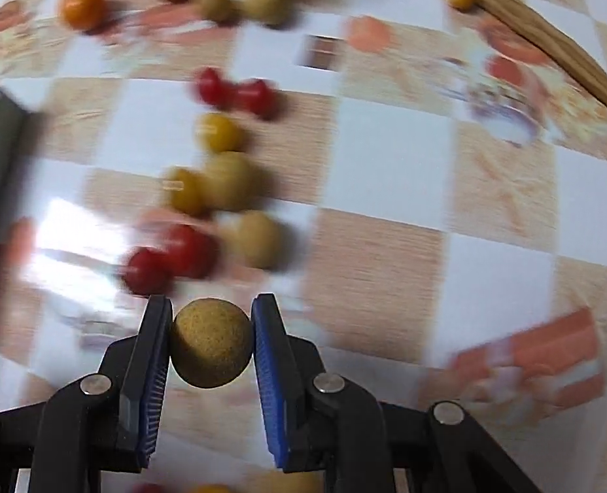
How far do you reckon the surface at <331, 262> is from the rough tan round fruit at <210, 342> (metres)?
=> Looks like 0.095 metres.
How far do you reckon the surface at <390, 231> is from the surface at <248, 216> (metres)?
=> Looks like 0.070 metres.
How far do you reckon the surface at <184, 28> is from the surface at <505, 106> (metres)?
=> Looks like 0.210 metres.
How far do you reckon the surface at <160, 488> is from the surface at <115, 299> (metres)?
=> Looks like 0.102 metres.
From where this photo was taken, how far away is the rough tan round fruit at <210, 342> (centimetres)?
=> Roughly 10.7 centimetres.
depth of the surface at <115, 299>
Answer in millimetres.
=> Close to 191 millimetres.
